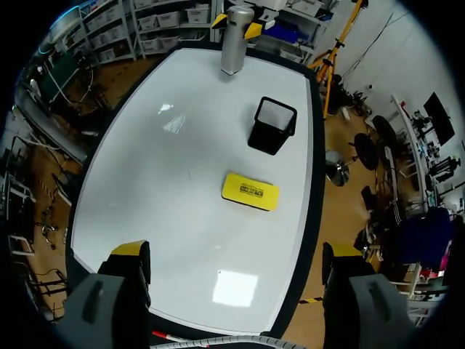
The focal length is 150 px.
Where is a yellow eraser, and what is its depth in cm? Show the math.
Location: (241, 189)
Edge pixels: (224, 184), (277, 200)
Size in pixels = sqrt((277 - 224)^2 + (200 - 184)^2) = 55 px
Actual size: about 10.9 cm
Depth = focal length * actual size / size in pixels = 150 * 10.9 / 55 = 29.7 cm
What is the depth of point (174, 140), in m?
0.336
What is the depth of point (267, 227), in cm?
30.2
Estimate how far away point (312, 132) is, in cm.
39.2
